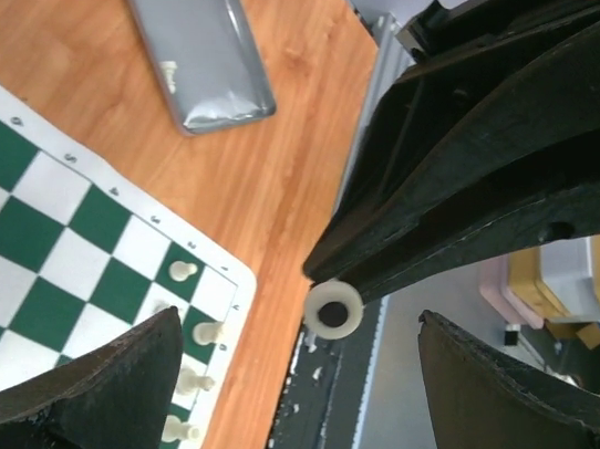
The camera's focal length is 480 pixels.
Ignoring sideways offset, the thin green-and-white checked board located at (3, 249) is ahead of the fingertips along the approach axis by 0.106 m.
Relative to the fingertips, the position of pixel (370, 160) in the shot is higher.
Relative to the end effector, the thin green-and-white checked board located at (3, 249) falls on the left.
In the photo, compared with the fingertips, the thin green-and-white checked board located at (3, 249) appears higher.
